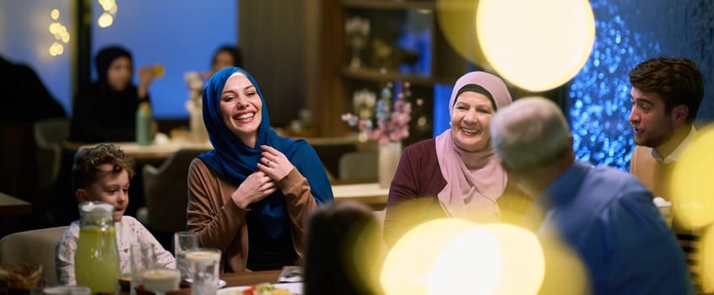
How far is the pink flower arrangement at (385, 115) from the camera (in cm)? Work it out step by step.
Edges: (341, 115), (411, 115)
Physical size ~ 33.7 cm
Size in pixels = 411 - 341 = 70 px
Focal length ~ 980 px
Depth = focal length * physical size / size in pixels = 980 * 33.7 / 70 = 471.8 cm
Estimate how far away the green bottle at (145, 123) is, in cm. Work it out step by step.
Edges: (144, 101), (144, 145)
Physical size ~ 28.6 cm
Size in pixels = 145 - 101 = 44 px
Depth = focal length * physical size / size in pixels = 980 * 28.6 / 44 = 637.0 cm
